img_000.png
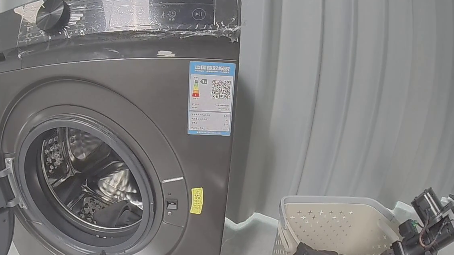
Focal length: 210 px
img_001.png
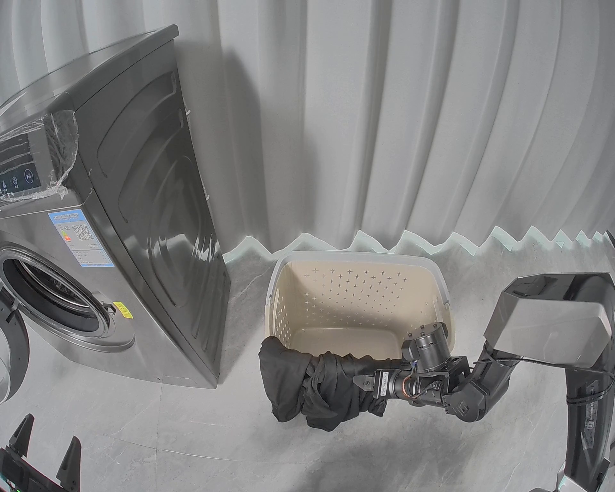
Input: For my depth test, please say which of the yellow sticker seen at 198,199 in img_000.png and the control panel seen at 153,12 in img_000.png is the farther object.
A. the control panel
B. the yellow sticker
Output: B. the yellow sticker
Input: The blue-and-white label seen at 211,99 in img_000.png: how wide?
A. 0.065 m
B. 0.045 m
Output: A. 0.065 m
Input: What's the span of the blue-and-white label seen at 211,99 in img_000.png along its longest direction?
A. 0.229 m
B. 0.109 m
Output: B. 0.109 m
